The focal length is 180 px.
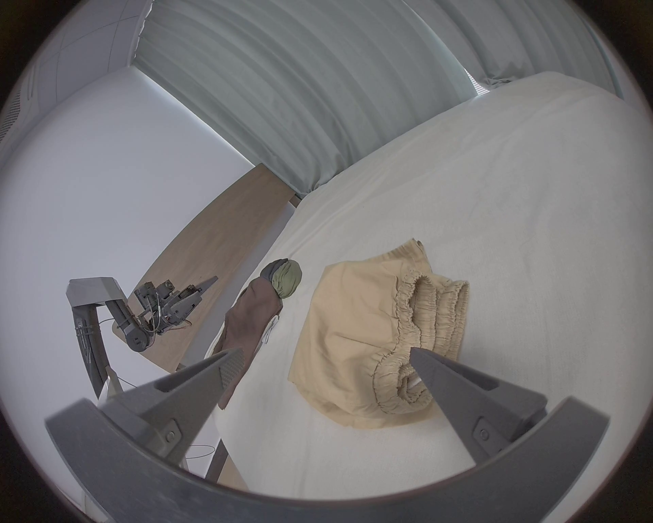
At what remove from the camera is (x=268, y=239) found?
119.5cm

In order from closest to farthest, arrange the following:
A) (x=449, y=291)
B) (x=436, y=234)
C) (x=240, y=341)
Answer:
(x=449, y=291), (x=436, y=234), (x=240, y=341)

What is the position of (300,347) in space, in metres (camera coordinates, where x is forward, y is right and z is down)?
(0.268, -0.041, 0.139)

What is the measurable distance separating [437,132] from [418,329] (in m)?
0.75

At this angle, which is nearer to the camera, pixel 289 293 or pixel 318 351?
pixel 318 351

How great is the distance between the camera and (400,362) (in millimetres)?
140

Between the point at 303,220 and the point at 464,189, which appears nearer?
the point at 464,189

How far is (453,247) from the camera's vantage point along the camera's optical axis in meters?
0.23

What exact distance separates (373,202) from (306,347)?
1.428 ft

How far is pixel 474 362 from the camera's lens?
127 millimetres

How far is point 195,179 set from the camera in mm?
971

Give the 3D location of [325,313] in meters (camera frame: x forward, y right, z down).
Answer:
(0.280, 0.001, 0.082)

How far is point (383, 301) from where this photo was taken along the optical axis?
0.23 meters

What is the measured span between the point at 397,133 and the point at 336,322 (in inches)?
45.08

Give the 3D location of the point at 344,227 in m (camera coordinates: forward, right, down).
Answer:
(0.536, 0.059, -0.105)

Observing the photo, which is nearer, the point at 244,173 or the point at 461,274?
the point at 461,274

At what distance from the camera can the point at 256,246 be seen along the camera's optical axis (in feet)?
3.70

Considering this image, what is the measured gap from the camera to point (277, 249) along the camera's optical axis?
93.5 cm

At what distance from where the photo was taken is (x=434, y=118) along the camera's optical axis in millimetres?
673

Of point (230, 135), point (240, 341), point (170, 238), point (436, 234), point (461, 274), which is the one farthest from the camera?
point (230, 135)

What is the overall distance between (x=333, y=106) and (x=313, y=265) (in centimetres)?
101.7

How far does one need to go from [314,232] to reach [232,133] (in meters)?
1.19

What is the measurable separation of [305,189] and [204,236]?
86.0 centimetres
